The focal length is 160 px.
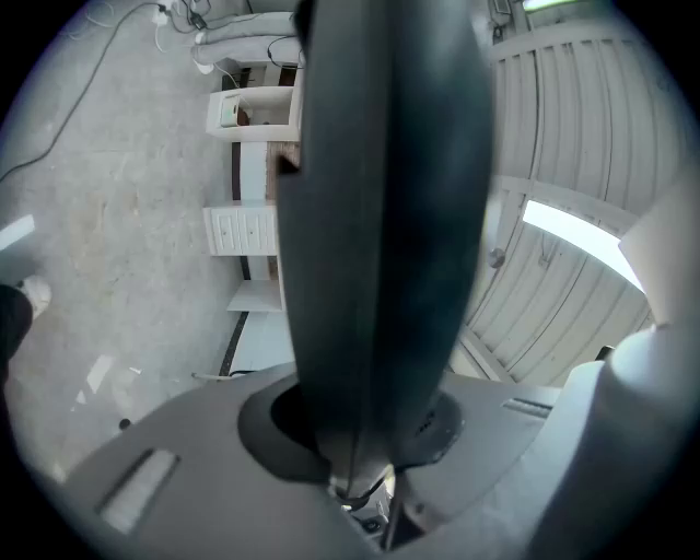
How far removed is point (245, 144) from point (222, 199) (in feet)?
2.00

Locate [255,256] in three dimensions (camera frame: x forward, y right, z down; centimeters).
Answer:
(186.2, -117.2, -26.1)

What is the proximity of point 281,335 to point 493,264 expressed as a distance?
2.33 m

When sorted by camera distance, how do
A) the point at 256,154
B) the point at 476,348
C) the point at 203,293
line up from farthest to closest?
the point at 476,348 → the point at 256,154 → the point at 203,293

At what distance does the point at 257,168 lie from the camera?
1.39m

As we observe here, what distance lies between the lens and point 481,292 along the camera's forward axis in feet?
5.98

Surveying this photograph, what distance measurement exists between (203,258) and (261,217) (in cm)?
59.8

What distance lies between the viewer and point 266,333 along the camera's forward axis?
167.0 cm

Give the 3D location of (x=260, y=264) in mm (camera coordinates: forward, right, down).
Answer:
(1925, -1129, -170)

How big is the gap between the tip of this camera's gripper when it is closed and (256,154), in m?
2.02

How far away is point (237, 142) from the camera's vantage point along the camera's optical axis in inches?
46.72

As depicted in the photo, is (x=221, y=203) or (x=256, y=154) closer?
(x=221, y=203)

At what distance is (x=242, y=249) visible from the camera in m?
1.20

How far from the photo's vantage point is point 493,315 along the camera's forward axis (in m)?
1.65

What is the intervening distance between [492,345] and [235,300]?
3120 millimetres

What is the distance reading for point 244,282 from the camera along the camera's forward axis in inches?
74.43

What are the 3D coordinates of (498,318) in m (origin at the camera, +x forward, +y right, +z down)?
(1.591, 1.795, 0.503)

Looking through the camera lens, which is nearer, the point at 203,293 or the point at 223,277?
the point at 203,293

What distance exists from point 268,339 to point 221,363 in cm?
53.3

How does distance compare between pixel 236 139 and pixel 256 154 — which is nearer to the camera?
pixel 236 139

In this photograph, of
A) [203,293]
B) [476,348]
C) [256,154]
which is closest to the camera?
[203,293]

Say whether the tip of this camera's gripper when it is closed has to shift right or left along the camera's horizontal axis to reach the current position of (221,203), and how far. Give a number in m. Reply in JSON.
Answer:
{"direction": "left", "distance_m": 1.114}

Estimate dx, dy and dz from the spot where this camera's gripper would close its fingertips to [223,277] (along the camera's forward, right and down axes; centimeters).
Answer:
(130.8, -127.8, -5.7)

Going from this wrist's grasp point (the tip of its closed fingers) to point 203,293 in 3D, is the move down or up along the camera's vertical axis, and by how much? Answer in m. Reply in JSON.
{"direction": "down", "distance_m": 0.077}

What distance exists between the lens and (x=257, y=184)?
1.46 meters

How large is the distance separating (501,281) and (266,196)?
2.85m

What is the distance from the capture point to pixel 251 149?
1264mm
